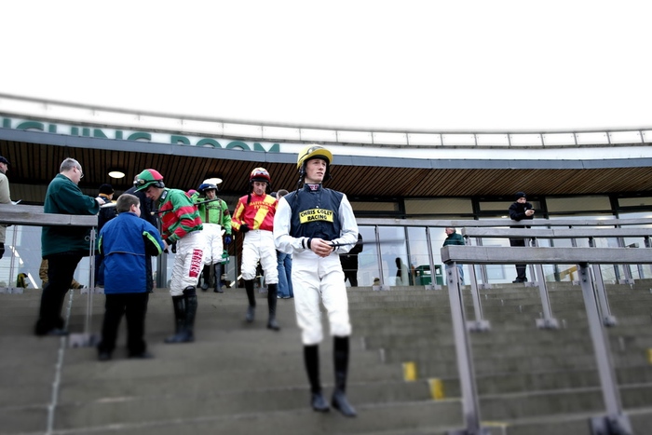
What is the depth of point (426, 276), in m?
7.547
